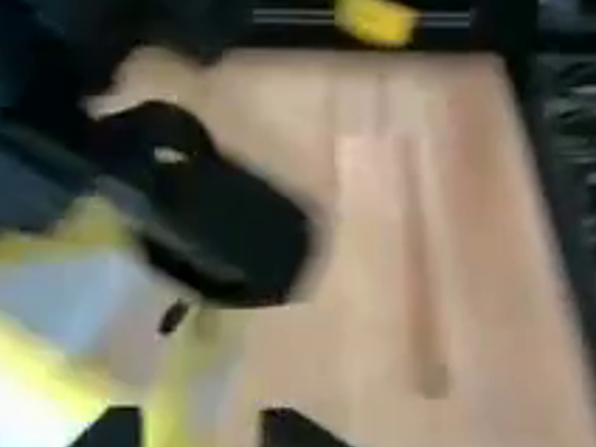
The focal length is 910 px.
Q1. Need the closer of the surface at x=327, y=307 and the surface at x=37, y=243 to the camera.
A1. the surface at x=37, y=243

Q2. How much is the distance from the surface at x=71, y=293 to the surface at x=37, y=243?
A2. about 1.9 cm

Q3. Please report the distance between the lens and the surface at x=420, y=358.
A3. about 44.0 cm

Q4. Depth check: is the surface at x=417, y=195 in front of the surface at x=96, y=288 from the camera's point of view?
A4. no

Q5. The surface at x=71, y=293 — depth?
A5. about 24.7 cm

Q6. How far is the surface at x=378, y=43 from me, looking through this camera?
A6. about 67.3 cm

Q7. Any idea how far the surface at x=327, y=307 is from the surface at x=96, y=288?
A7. about 22.3 cm

